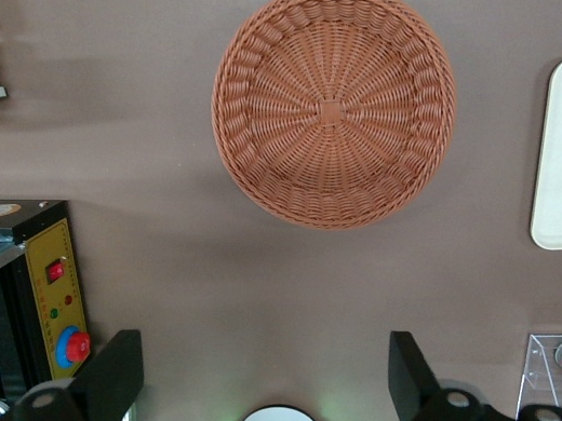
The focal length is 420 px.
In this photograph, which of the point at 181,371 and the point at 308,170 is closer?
the point at 308,170

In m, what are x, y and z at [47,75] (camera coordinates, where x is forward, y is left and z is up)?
(0.567, 0.311, 0.181)

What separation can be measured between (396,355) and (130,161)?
537 mm

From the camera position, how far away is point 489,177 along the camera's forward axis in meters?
0.563

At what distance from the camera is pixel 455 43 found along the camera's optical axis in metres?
0.513

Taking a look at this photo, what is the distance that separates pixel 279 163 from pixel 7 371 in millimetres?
450

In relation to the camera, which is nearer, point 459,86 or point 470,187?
point 459,86

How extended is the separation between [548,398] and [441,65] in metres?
0.574

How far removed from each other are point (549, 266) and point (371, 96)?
0.367 meters

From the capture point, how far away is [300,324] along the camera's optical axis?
66.0cm

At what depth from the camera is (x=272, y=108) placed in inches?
21.48

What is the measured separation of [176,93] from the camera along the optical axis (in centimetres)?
56.0

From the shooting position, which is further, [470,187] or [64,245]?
[64,245]

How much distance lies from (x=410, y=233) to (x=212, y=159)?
0.986ft

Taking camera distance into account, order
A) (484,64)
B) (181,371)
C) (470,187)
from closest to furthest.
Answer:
(484,64)
(470,187)
(181,371)

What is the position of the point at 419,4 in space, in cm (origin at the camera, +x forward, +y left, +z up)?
(50.3, -17.1, 25.4)

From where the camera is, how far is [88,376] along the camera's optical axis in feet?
0.391

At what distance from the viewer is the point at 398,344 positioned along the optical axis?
0.133 m

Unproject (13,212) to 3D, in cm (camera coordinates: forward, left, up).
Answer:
(56.6, 35.2, -0.2)

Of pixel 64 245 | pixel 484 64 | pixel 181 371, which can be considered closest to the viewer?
pixel 484 64

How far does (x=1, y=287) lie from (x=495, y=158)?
649 millimetres

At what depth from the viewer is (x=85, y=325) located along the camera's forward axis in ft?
2.195

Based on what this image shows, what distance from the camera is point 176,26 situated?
534 millimetres
